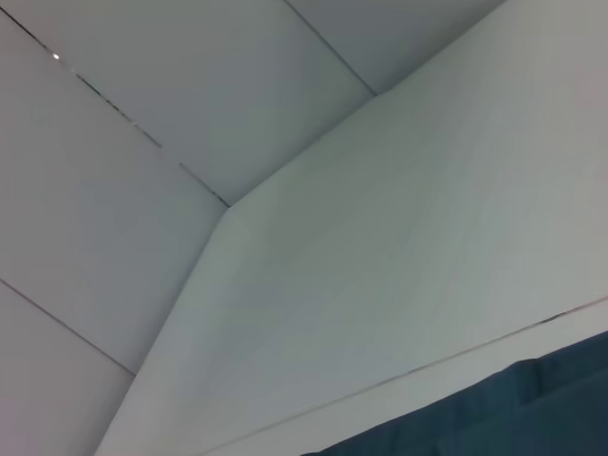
camera to the point at column 504, row 250 distance pls
Give it in cm. Digits only.
50.8
camera to the point at column 576, row 125 distance pls
Give it in cm. Digits only.
54.9
camera to the point at column 320, row 2 distance pls
Give it in cm. Digits only.
93.0
